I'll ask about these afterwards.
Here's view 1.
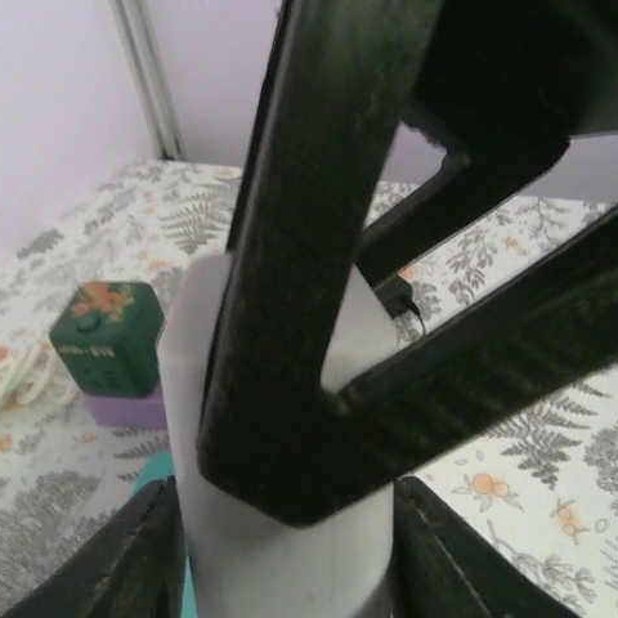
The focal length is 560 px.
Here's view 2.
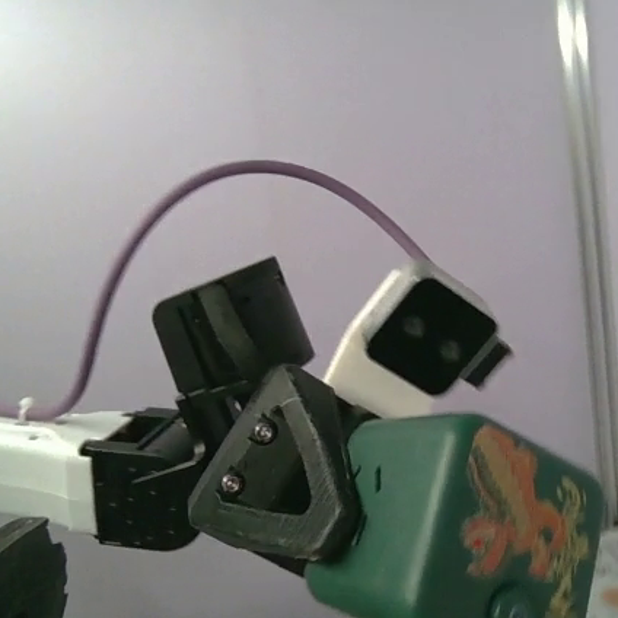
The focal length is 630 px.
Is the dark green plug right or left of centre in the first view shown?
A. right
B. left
B. left
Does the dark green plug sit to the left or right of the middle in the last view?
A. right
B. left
A. right
